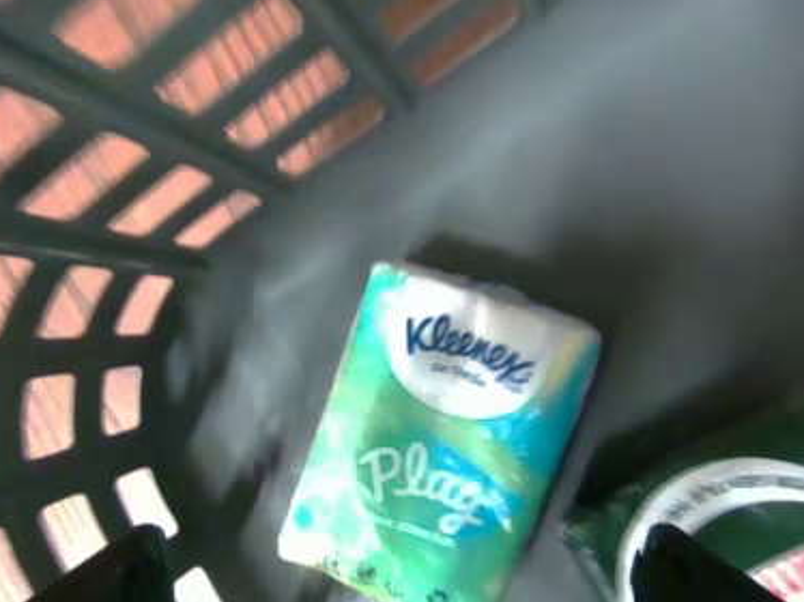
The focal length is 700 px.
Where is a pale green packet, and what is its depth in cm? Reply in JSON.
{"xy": [465, 370], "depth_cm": 15.3}
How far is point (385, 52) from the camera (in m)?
0.14
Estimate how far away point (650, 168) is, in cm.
17.4
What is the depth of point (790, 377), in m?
0.17
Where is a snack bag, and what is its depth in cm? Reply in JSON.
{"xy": [774, 491], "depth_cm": 14.4}
